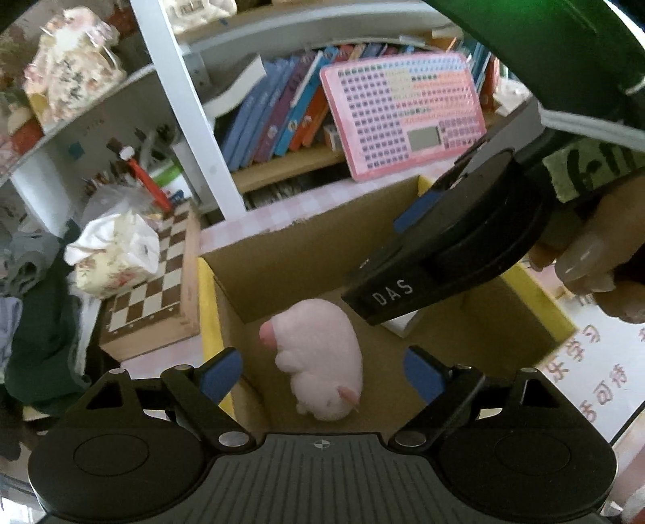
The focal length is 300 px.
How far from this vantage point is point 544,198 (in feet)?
0.237

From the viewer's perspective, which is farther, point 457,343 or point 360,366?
point 457,343

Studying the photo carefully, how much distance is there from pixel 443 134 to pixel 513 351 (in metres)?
0.439

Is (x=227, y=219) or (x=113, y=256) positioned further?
(x=227, y=219)

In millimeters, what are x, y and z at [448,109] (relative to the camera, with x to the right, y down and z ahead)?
(240, -326, 478)

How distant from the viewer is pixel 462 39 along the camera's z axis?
485 millimetres

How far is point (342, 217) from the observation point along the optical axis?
285mm

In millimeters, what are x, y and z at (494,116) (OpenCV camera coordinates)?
(391, -371, 536)

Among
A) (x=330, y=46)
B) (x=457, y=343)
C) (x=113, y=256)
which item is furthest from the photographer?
(x=330, y=46)

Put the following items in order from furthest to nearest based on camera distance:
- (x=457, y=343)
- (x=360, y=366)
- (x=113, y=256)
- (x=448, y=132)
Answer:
(x=448, y=132) > (x=113, y=256) > (x=457, y=343) > (x=360, y=366)

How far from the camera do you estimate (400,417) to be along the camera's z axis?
247 mm

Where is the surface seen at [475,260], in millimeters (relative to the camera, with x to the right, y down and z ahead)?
(47, -6, 85)

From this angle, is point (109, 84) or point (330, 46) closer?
point (109, 84)

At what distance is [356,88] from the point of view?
1.440 feet

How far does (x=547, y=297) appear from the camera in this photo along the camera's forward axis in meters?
0.166

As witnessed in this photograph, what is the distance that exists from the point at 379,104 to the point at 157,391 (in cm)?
52.7

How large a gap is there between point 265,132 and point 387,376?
46.2 centimetres

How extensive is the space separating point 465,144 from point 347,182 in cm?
25.9

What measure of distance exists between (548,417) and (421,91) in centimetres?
56.8

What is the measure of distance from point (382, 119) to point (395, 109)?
0.035 metres

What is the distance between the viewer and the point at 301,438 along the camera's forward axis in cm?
6.1

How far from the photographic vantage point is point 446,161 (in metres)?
0.509

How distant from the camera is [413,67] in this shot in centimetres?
43.7
